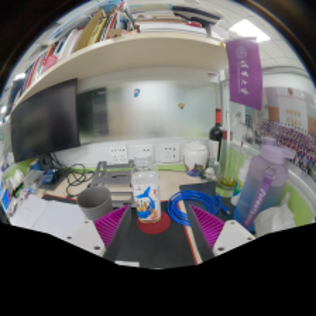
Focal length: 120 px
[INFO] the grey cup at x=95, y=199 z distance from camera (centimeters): 27
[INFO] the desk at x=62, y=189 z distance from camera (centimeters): 40
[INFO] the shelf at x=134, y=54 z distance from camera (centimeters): 29
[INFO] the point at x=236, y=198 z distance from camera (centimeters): 30
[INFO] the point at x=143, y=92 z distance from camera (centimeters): 48
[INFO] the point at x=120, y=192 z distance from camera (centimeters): 39
